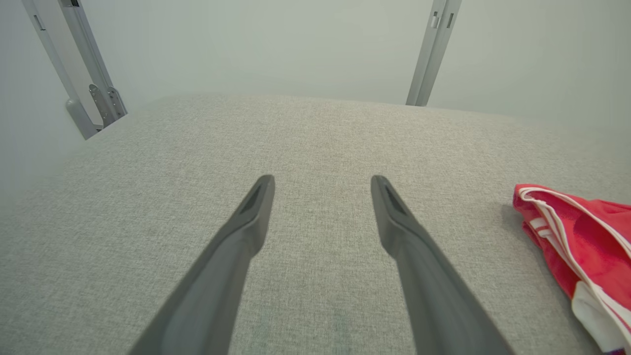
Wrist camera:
camera to point column 138, row 308 distance pls
Report lengths in inches.
6.0 inches.

i need the depth for point column 481, row 181
Report lengths in inches.
Looks like 10.0 inches.

Point column 235, row 271 is how far from point column 481, row 181? Report lengths in inches.
My estimate is 10.7 inches.

Which is further off, point column 161, row 255 or point column 407, row 70?
It would be point column 407, row 70.

Tell me if point column 126, row 309 is nearer to the camera than 3 inches. True or false?
false

depth of point column 363, row 278
Report lengths in inches.
6.8 inches, roughly.

Could you estimate how far point column 235, row 271 is from the camera? Report lengths in inches.
Approximately 2.8 inches.

